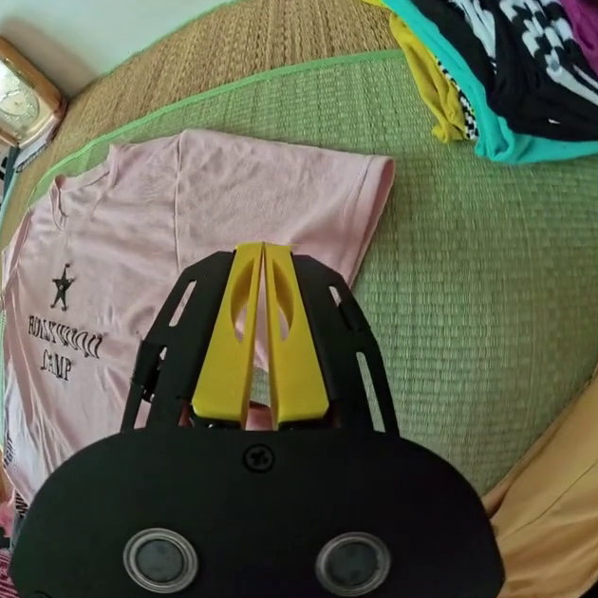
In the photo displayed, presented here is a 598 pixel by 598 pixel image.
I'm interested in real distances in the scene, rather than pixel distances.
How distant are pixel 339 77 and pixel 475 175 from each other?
155 millimetres

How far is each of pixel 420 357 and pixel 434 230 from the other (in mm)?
85

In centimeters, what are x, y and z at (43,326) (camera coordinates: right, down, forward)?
(-38.3, 6.0, 28.9)

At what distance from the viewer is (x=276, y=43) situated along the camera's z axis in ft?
0.732

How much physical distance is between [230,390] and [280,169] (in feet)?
0.629

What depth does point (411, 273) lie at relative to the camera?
173mm

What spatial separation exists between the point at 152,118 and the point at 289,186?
0.248 metres

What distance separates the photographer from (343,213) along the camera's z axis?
0.607 feet

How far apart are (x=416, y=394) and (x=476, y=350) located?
49 millimetres

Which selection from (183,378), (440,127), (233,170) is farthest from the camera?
(233,170)

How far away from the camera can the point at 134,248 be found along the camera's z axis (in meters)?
0.243

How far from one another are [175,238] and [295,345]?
20.0cm

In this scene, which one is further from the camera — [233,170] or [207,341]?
[233,170]

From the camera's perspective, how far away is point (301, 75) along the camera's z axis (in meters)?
0.209

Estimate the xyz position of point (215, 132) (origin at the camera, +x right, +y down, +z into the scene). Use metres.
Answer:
(-0.082, -0.168, 0.226)

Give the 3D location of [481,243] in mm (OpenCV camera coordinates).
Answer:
(127, -33, 160)

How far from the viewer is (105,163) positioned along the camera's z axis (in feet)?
0.928

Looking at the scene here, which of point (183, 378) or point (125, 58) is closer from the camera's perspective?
point (183, 378)

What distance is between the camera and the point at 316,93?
0.203 meters

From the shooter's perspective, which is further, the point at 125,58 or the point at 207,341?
the point at 125,58

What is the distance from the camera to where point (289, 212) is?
0.200 meters

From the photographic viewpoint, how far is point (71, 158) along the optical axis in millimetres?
329

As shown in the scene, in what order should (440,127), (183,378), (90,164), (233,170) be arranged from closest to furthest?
(183,378) < (440,127) < (233,170) < (90,164)
